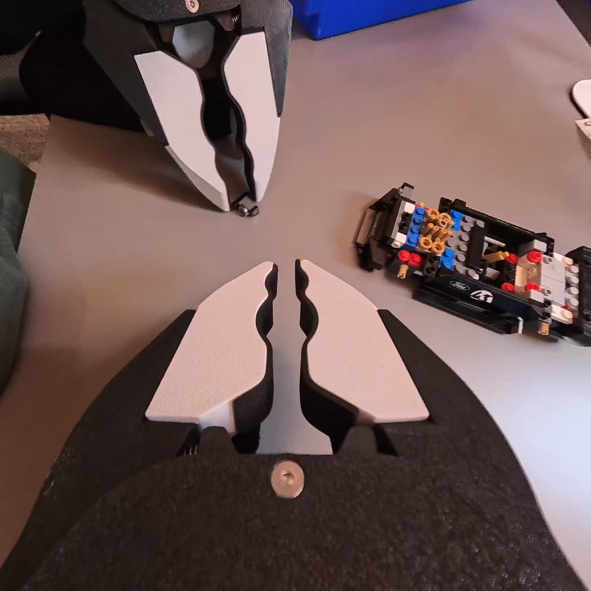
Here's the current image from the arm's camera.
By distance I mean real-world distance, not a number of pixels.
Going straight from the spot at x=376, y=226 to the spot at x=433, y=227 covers 3.7cm.
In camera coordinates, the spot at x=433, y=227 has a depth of 17.7cm.
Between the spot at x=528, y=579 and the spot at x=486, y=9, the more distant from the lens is the spot at x=486, y=9.
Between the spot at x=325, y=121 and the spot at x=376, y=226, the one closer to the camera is the spot at x=376, y=226.
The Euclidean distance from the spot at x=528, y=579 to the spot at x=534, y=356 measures 19.6cm.
